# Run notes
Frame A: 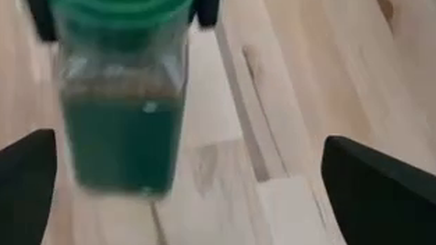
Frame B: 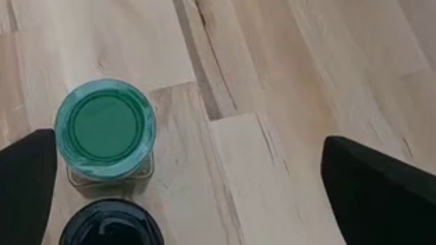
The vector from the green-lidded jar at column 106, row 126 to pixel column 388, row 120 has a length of 23 centimeters.
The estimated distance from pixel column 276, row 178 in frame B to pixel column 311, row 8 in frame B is 14 centimeters.
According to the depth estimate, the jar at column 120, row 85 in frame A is 13 centimeters from the camera.
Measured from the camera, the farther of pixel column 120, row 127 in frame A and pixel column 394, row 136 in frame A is pixel column 394, row 136 in frame A.
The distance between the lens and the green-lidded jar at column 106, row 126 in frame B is 19 centimeters.
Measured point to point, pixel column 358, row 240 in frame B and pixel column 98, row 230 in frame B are 12 centimeters apart.
